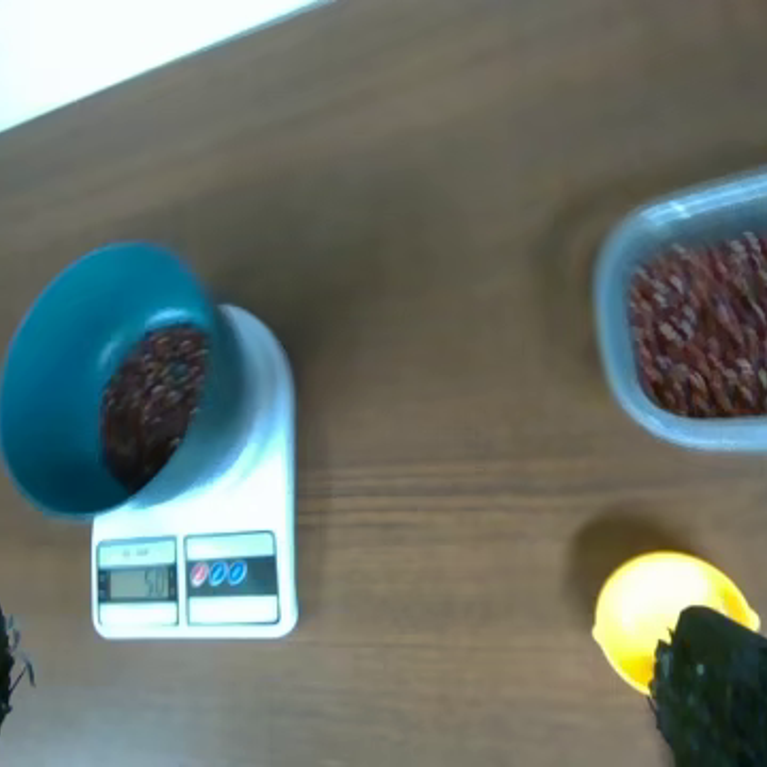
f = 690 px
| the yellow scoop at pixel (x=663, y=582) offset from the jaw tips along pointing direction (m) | 0.178 |
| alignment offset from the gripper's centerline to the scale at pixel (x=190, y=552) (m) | 0.100 left, 0.213 down |
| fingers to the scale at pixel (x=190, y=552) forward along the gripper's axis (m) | 0.286 |
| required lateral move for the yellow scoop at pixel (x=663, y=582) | right |
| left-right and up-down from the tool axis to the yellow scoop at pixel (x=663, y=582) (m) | 0.145 right, 0.143 down |
